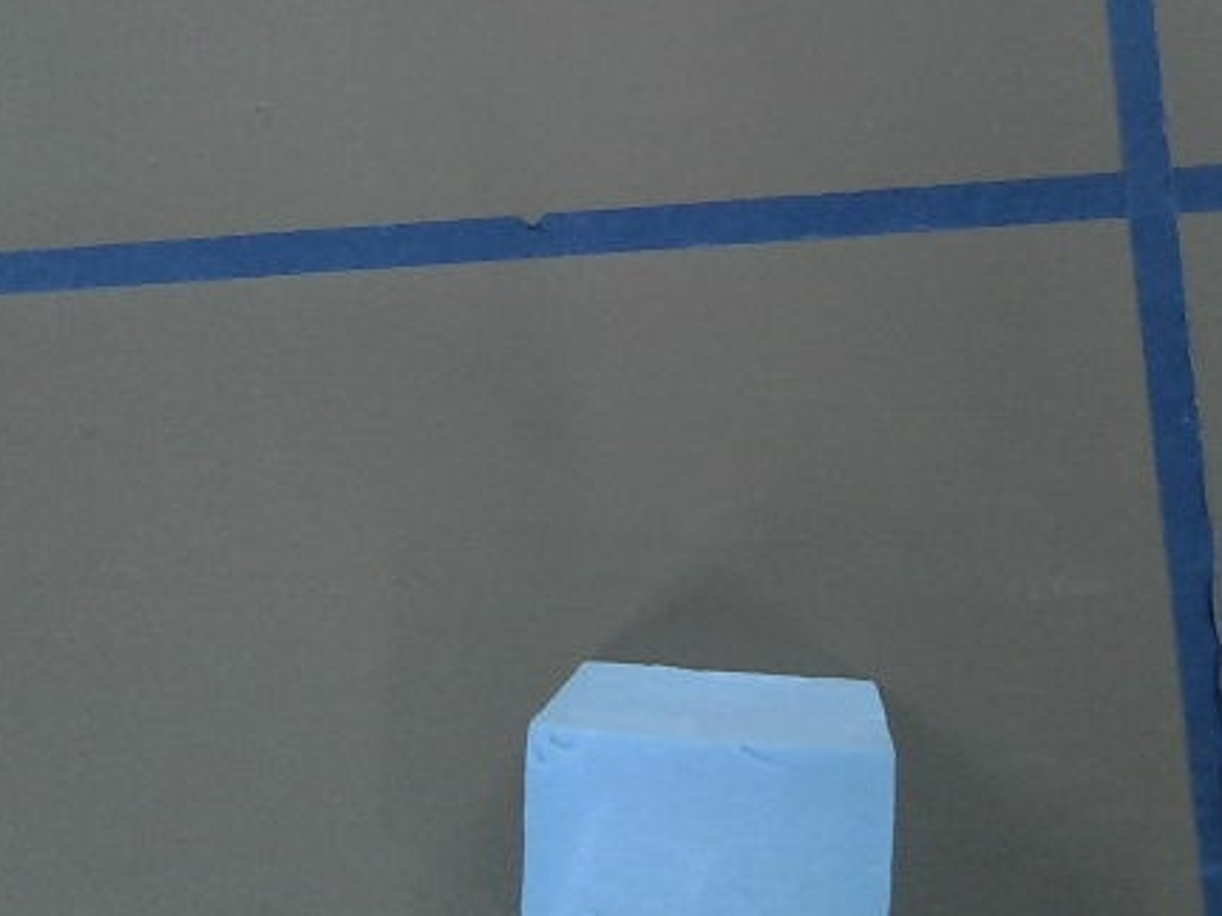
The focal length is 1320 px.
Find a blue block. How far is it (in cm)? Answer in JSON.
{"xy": [698, 803], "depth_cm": 21.9}
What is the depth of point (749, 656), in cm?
28.0
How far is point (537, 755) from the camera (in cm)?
22.3
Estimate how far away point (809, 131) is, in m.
0.292
